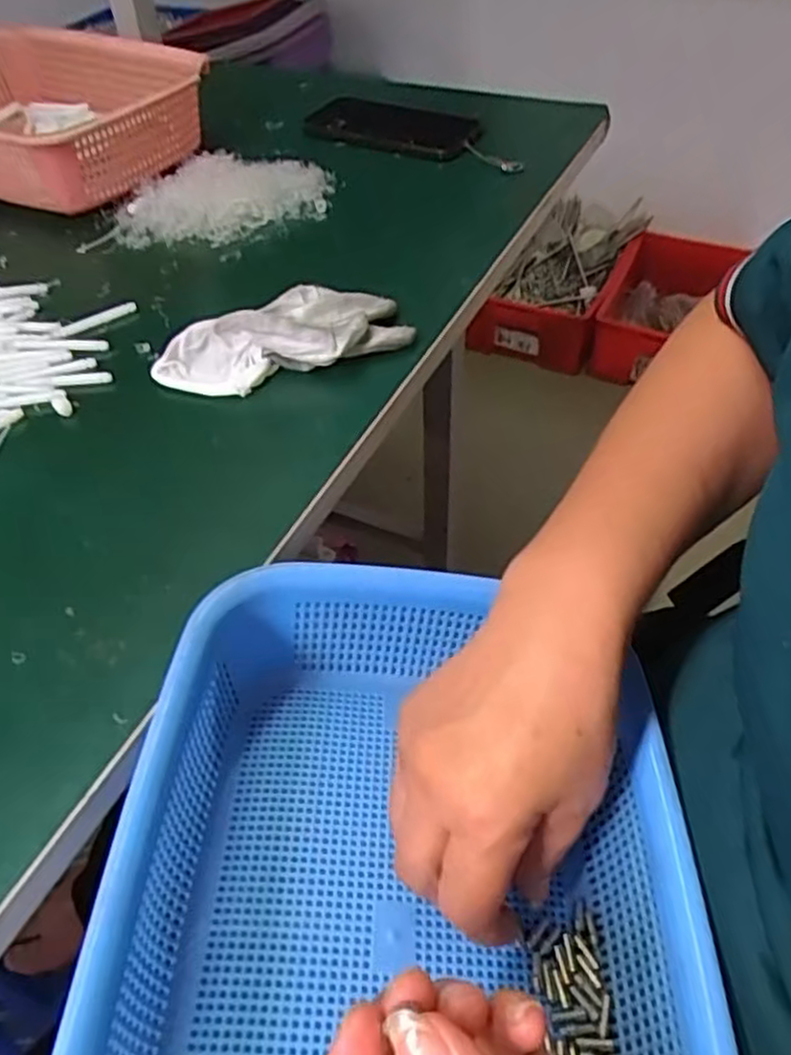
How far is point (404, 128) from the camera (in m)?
0.684
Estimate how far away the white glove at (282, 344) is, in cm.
46.5
